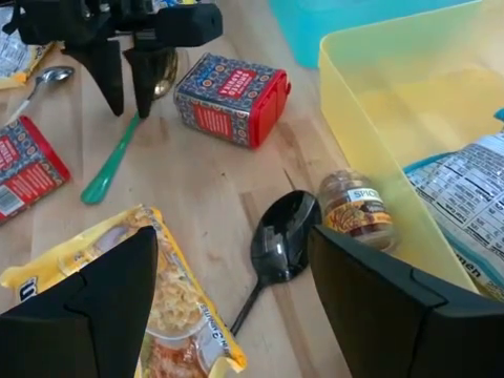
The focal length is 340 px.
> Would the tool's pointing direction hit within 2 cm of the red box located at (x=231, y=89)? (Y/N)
N
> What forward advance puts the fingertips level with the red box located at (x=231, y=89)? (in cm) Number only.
20.7
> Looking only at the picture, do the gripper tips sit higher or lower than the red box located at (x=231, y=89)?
lower
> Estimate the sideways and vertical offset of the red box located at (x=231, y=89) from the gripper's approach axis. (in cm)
1.0 to the right; 3.0 up
